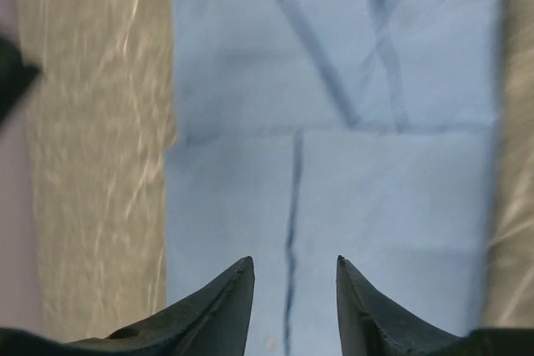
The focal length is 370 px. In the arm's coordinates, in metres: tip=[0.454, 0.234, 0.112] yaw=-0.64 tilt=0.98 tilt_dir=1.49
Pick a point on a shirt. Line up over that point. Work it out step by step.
Shirt: pixel (391, 206)
Where the gripper would land: (398, 240)
Gap right in the image ≈ -0.005 m
Gap up in the image ≈ 0.021 m
Image right, in the arm's axes = (cos(yaw), sin(yaw)) = (cos(-0.64), sin(-0.64)) = (0.802, -0.597)
Image up, in the arm's axes = (-sin(yaw), cos(yaw)) = (0.597, 0.802)
Move = gap right × image right + gap up × image up = -0.005 × (0.802, -0.597) + 0.021 × (0.597, 0.802) = (0.009, 0.020) m
Goal = tip + move = (0.454, 0.234) + (0.009, 0.020) = (0.463, 0.254) m
Length of the move = √(0.009² + 0.020²) = 0.022 m
Already lined up (within 0.02 m)? 0.022 ≥ 0.02, so no
